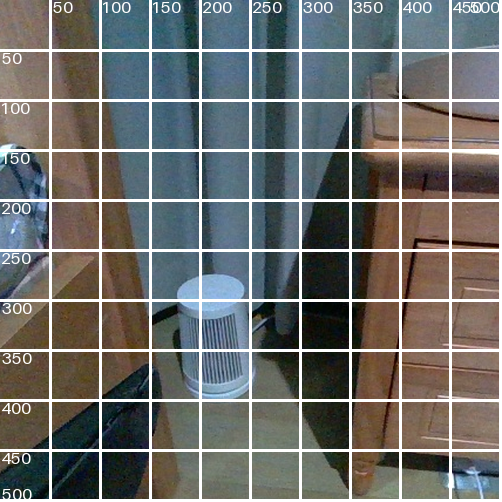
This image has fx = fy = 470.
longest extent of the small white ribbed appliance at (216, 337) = 0.219 metres.
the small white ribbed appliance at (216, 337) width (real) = 0.116 metres.
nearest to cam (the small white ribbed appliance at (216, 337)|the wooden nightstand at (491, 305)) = The wooden nightstand.
